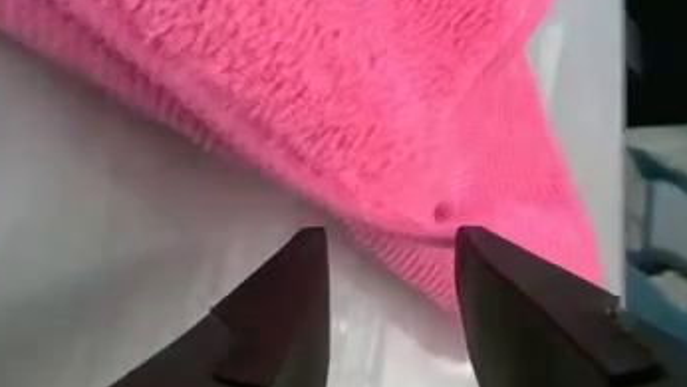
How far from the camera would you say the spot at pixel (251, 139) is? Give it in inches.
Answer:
about 4.2 inches
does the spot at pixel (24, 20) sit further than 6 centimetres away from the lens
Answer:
yes
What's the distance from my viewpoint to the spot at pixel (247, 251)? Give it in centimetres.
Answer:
about 12.0 centimetres
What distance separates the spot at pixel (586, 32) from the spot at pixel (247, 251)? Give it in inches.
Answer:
about 7.4 inches
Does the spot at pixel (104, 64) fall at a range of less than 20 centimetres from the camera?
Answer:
yes
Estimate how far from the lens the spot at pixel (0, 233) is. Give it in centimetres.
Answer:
about 9.0 centimetres
